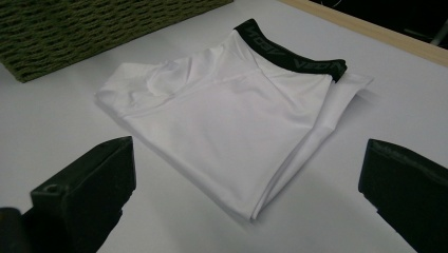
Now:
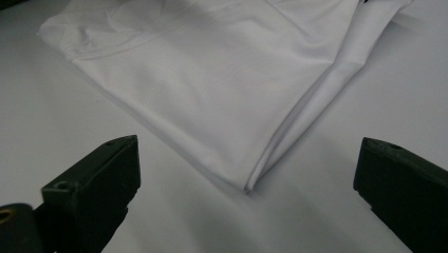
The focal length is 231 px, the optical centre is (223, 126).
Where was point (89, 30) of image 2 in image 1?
[135, 94]
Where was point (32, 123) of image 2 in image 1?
hidden
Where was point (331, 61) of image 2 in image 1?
[311, 127]
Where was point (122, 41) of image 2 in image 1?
[159, 103]
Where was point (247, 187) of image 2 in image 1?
[252, 217]
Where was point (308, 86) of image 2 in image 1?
[294, 145]
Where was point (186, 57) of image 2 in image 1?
[207, 118]
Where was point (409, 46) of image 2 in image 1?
[367, 115]
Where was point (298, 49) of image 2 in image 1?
[288, 115]
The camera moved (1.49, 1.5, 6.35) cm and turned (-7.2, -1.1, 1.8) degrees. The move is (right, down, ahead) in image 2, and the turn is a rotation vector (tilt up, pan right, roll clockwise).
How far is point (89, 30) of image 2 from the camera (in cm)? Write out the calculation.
Same point in image 1: (135, 94)
Lens distortion: small
Corrected for the turn = (135, 94) rotated by (7.2, 1.1, -1.8) degrees = (136, 67)
Parallax in x = 136 - 89 = 47 px
Pixels from centre = 136 - 223 = -87 px
Depth = (focal length · move right - pixels from centre · move ahead) / parallax = (231 · 1.49 - (-87) · 6.35) / 47 = (344.19 - (-552.45)) / 47 = 896.64 / 47 = 19.1 cm
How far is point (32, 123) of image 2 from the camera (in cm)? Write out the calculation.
Same point in image 1: hidden, so can't triangulate
Depth by eye ≈ 15.9 cm
